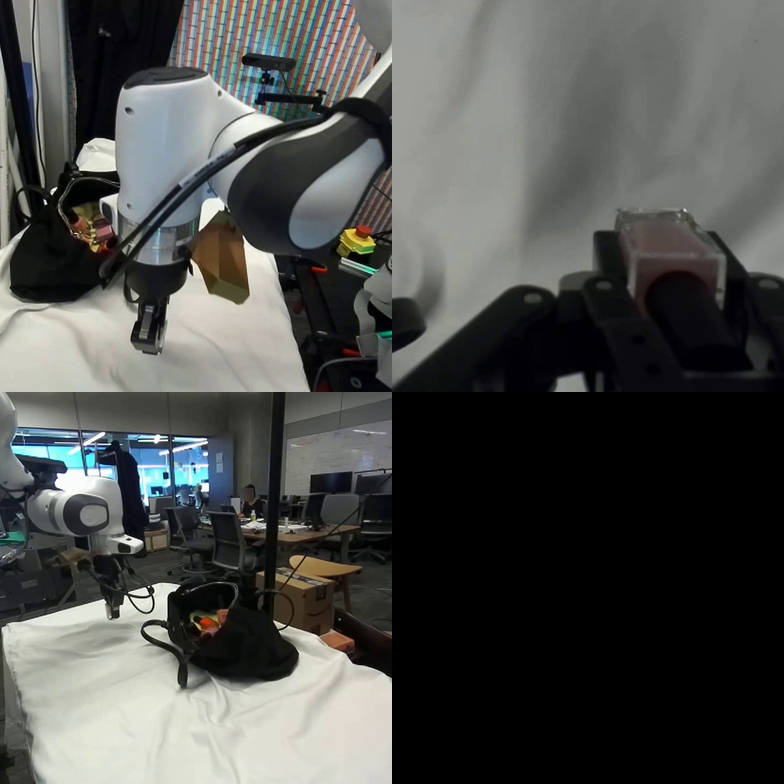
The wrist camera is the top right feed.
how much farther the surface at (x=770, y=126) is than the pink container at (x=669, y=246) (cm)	9
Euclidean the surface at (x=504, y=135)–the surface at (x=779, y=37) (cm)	13
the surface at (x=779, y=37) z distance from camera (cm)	22
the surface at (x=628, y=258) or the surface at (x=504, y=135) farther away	surface at (x=504, y=135)
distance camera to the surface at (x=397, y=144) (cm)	22
